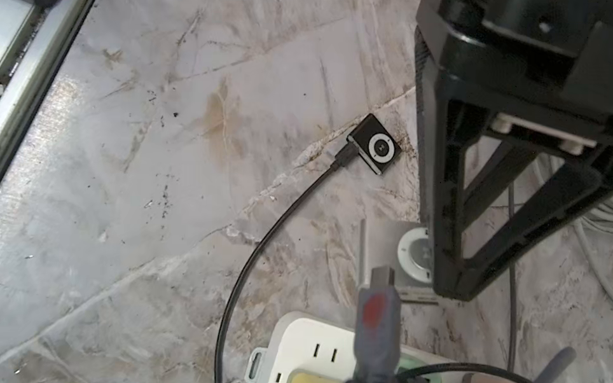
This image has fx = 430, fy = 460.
Now determine: point x=432, y=70 or point x=311, y=28, which is farther from the camera?
Point x=311, y=28.
What depth does the camera see point x=93, y=280 at (centimeters)?
Around 29.3cm.
Point x=93, y=280 is how far from point x=301, y=39 (centimeters)?
roughly 21.7cm
Point x=526, y=83: less than 17cm from camera? (yes/no)
Yes
depth of point x=301, y=39
(in centimeters)
It's 35.2cm away.
what is distance of point x=356, y=30 to the camera
(in centimeters)
Depth: 36.6cm.
Depth to point x=608, y=341, please. (in centimeters)
The camera is 38.3cm from point x=608, y=341.
